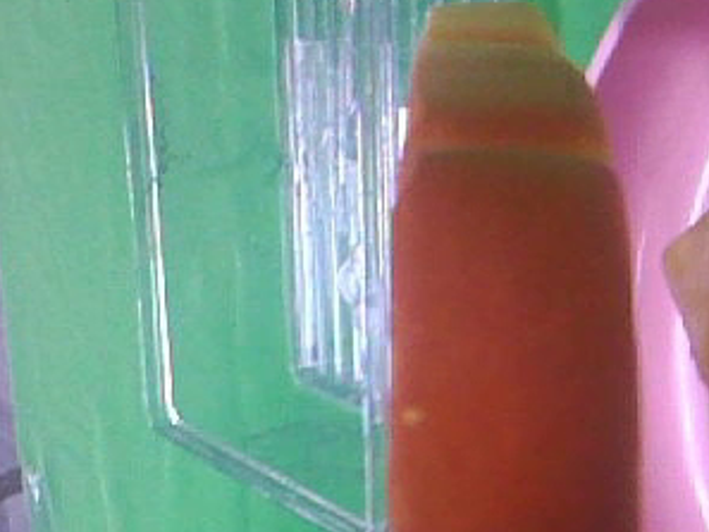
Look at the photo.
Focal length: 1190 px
<question>Estimate the distance from the camera to the surface at (428,232). Tell me briefly.</question>
<answer>Looks like 8.3 cm.</answer>
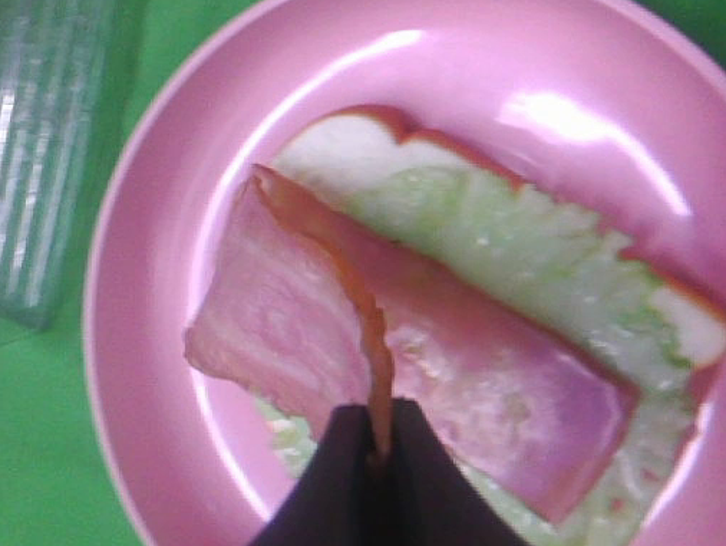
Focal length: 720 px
<question>Estimate the distance from the camera to the surface at (557,244). Tell me briefly.</question>
<answer>Looks like 18.0 cm.</answer>
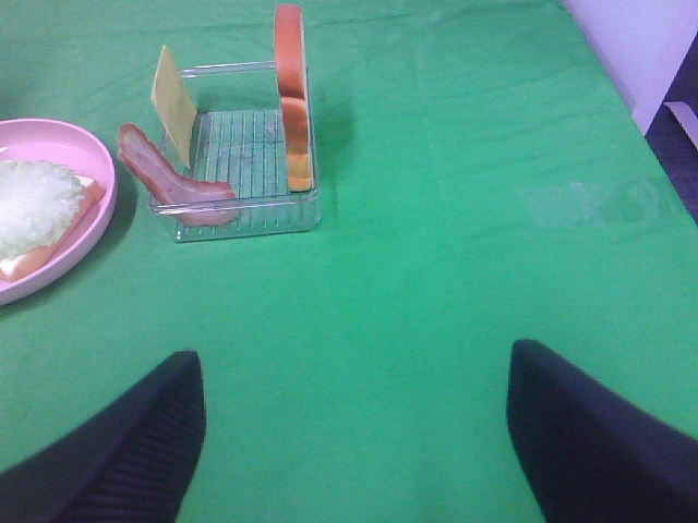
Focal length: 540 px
<question>Estimate the distance from the camera to the surface at (11,125). Tell me briefly.</question>
<answer>Looks like 51.4 cm.</answer>
